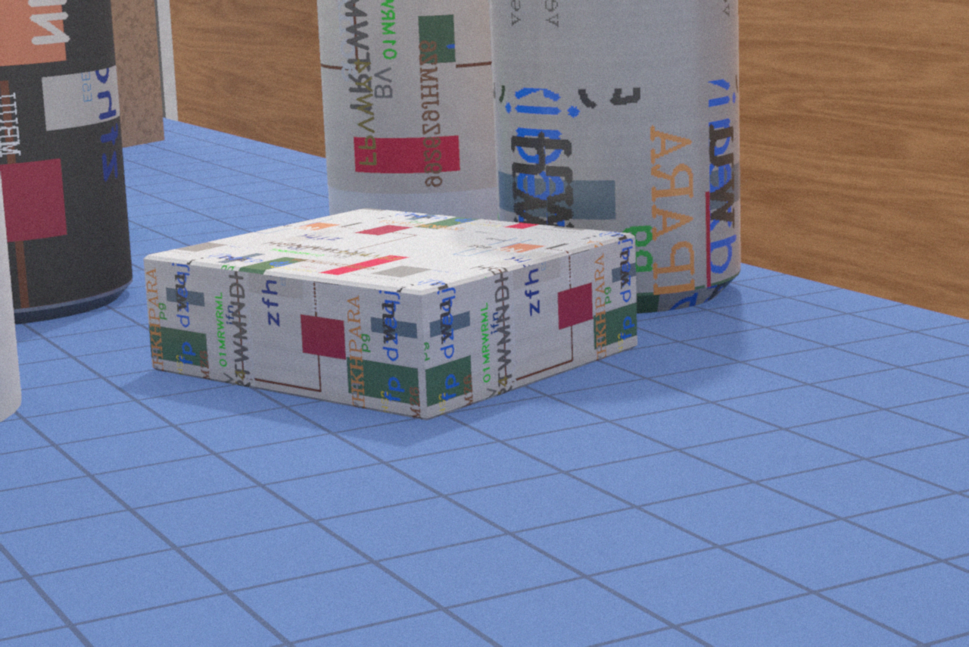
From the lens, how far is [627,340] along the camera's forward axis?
0.454 meters

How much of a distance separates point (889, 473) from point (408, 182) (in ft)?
0.943

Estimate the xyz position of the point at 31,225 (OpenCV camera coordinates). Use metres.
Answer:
(-0.120, -0.026, 0.505)

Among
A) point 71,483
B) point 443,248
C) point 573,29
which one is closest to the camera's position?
point 71,483

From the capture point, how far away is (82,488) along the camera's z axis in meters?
0.364

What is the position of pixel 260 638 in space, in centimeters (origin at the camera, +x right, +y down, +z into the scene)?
(-3.4, 4.7, 28.5)

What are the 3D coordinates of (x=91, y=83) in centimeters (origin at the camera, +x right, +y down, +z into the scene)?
(-10.6, -6.4, 51.4)

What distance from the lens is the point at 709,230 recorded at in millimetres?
493

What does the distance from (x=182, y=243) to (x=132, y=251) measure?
0.72 inches

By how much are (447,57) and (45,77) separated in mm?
148

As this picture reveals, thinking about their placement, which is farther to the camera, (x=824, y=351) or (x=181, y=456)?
(x=824, y=351)

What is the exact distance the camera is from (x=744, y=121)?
100.2 cm

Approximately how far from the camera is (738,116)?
50.4cm

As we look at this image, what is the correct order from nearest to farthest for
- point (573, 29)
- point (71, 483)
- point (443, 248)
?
point (71, 483) → point (443, 248) → point (573, 29)

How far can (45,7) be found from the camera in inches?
19.61

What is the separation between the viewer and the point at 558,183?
48.7cm

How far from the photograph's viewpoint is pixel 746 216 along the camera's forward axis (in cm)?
101.1

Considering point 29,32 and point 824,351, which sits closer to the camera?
point 824,351

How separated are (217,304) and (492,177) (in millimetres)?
200

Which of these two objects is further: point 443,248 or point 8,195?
point 8,195

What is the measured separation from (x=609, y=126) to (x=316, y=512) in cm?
17.0

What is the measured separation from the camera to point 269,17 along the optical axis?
5.174 feet

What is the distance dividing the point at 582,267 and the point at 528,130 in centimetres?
6.5
